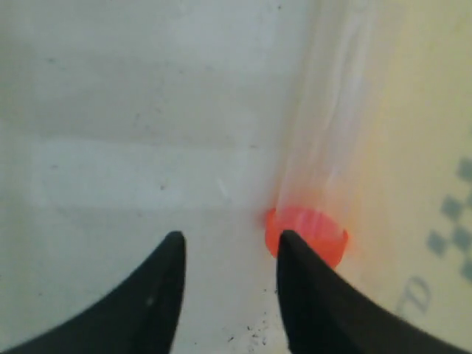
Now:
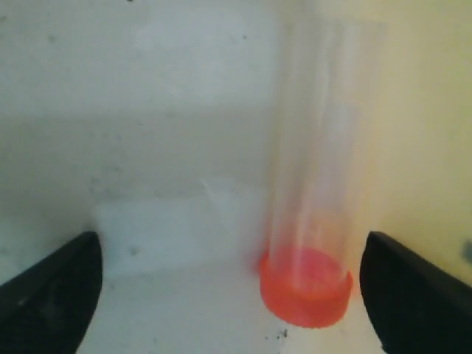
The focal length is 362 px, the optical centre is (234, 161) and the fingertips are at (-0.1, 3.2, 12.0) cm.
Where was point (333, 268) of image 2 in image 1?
[331, 224]
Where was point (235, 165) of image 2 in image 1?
[256, 124]
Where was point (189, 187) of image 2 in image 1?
[214, 138]
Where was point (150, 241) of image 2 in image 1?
[176, 180]
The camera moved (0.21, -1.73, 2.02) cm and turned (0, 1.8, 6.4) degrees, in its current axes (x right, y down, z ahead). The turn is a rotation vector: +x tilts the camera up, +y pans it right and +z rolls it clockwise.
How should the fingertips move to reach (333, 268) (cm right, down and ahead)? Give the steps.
In image 1: (331, 224)
Lens distortion: small
Without the rotation = (331, 224) rotated by (0, -1.8, -6.4) degrees = (325, 213)
Shift in y = 213 - 268 = -55 px
Pixels from centre = 213 - 161 = 52 px
Depth = (focal length * move down - pixels from centre * move ahead) / shift = (362 * (-1.73) - 52 * 2.02) / (-55) = (-626.26 - 105.04) / (-55) = -731.3 / (-55) = 13.3 cm
Right of the camera = (x - centre x) * depth / focal length = (333 - 234) * 13.3 / 362 = 3.6 cm
Down from the camera = (y - centre y) * depth / focal length = (268 - 161) * 13.3 / 362 = 3.9 cm
Offset = (right, down, depth) - fingertips = (3.6, 3.9, 13.3) - (-0.1, 3.2, 12.0) = (3.7, 0.7, 1.3) cm
Between the fingers? maybe
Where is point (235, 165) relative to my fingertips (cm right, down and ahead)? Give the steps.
In image 1: (256, 124)
Lens distortion: small
Without the rotation = (256, 124) rotated by (0, -1.8, -6.4) degrees = (240, 122)
Shift in y = 122 - 165 = -43 px
Pixels from centre = 122 - 161 = -39 px
Depth = (focal length * move down - pixels from centre * move ahead) / shift = (362 * (-1.73) - (-39) * 2.02) / (-43) = (-626.26 - (-78.78)) / (-43) = -547.48 / (-43) = 12.7 cm
Right of the camera = (x - centre x) * depth / focal length = (235 - 234) * 12.7 / 362 = 0.0 cm
Down from the camera = (y - centre y) * depth / focal length = (165 - 161) * 12.7 / 362 = 0.1 cm
Offset = (right, down, depth) - fingertips = (0.0, 0.1, 12.7) - (-0.1, 3.2, 12.0) = (0.1, -3.1, 0.7) cm
Between the fingers? no
